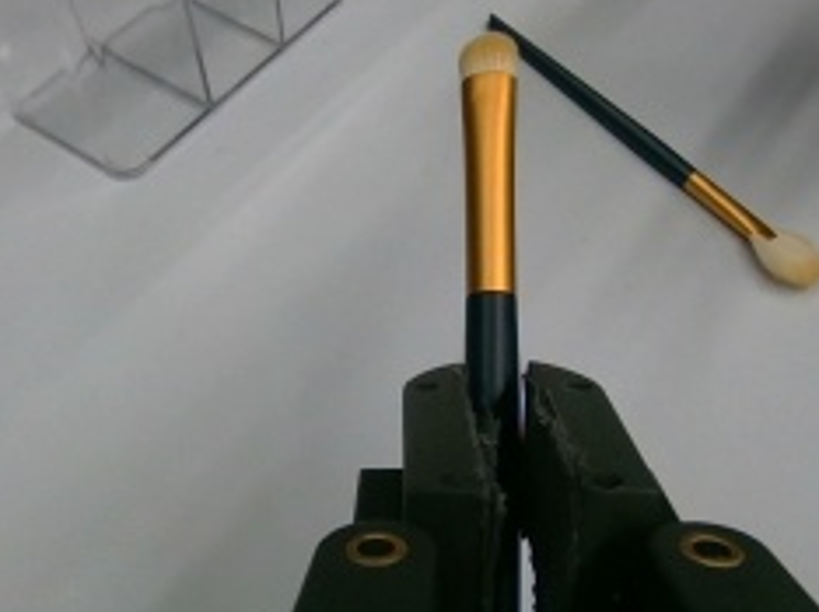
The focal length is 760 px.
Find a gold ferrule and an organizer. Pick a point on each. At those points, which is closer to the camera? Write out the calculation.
Gold ferrule: pixel (488, 92), depth: about 9.4 cm
Organizer: pixel (124, 43), depth: about 28.1 cm
Depths: 9.4 < 28.1
Answer: gold ferrule
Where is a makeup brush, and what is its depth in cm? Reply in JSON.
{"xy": [789, 253], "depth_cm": 24.7}
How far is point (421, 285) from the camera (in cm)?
24.4
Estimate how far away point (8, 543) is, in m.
0.20
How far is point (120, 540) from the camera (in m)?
0.20
